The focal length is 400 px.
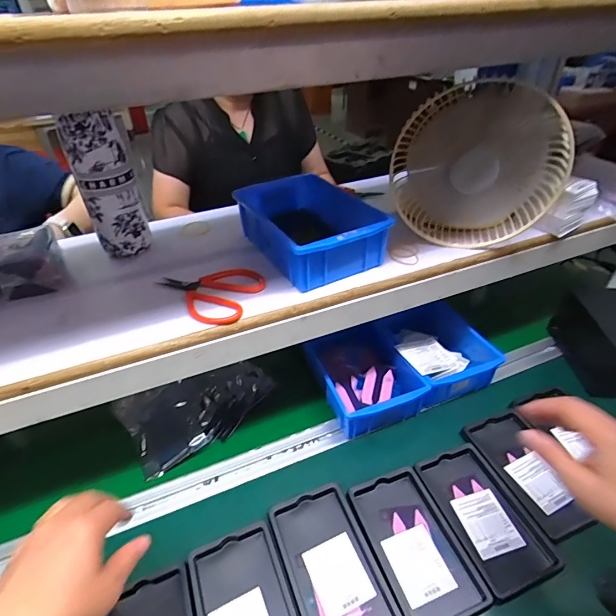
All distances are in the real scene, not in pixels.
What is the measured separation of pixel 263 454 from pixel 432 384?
10.09 inches

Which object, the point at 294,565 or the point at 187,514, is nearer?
the point at 294,565

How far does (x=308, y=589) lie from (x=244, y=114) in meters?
0.990

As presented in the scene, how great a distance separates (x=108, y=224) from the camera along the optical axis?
50.6 centimetres

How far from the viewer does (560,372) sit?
68.2 centimetres

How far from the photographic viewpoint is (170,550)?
1.592 feet

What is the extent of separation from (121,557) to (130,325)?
0.369 metres

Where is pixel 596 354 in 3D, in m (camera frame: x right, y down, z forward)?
(0.490, 0.079, 0.679)

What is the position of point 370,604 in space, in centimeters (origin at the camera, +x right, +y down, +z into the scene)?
(6.4, 30.3, 41.0)

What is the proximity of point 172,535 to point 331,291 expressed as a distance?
14.08 inches

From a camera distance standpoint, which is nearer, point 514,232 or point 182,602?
point 182,602

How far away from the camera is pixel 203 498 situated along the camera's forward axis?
20.41 inches

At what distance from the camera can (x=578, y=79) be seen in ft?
6.799

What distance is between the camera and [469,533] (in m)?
0.465

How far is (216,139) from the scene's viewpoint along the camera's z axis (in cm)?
100.4

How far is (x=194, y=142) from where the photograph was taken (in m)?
0.984

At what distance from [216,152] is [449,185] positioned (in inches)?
27.25

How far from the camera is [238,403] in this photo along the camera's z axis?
591 millimetres

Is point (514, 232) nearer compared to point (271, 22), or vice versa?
point (271, 22)

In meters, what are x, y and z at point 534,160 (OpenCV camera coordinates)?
(0.273, -0.178, 0.483)

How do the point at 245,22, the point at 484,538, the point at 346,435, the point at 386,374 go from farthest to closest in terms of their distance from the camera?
the point at 386,374 → the point at 346,435 → the point at 484,538 → the point at 245,22

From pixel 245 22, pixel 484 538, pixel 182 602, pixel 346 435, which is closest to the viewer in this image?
pixel 245 22

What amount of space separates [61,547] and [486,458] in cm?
47.7
